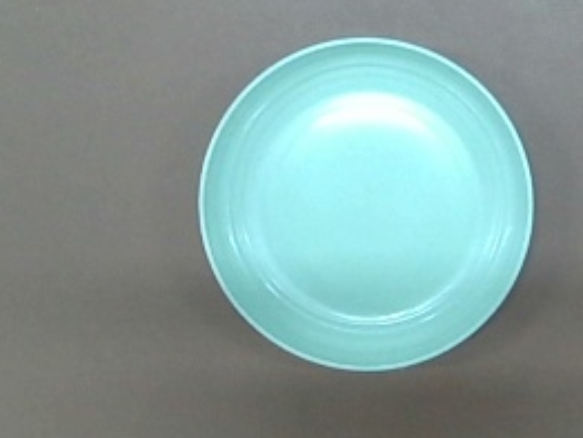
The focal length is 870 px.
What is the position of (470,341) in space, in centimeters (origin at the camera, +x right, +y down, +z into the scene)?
(11.2, 7.6, 53.4)

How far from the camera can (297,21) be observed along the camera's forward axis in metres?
0.526

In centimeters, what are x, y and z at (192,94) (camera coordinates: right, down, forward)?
(-6.0, -7.7, 54.1)

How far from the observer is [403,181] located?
52.4cm

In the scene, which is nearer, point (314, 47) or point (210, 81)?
point (314, 47)

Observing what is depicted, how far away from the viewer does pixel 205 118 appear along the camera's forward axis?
0.542 meters

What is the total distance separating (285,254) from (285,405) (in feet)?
0.323

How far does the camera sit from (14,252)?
571 millimetres

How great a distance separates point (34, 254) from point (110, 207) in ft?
0.190

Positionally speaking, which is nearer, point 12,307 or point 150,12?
point 150,12

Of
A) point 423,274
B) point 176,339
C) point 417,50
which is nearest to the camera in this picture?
point 417,50

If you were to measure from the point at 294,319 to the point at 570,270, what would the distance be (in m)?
0.172

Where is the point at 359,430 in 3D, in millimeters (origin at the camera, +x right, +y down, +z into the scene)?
(44, 134, 551)

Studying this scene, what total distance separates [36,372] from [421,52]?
319 millimetres

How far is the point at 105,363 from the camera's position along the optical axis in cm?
57.1

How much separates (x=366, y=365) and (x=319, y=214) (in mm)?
96

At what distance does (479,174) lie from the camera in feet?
1.685

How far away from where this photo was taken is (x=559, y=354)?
52.7cm

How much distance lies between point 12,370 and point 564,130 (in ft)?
1.254

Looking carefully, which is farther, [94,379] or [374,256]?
[94,379]

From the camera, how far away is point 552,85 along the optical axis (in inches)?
19.99

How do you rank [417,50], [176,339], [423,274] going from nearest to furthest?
[417,50], [423,274], [176,339]

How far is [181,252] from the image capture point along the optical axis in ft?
1.821
